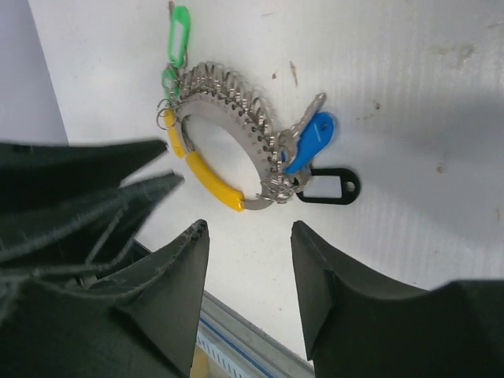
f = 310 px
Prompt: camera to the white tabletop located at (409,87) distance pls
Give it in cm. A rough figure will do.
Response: 14 centimetres

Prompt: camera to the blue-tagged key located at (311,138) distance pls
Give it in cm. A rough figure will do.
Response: 18 centimetres

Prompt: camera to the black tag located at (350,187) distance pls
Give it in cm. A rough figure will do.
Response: 18 centimetres

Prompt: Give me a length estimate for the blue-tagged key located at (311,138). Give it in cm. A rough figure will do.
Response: 5 centimetres

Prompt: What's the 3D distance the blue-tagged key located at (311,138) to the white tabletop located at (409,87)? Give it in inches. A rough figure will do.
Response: 2 inches

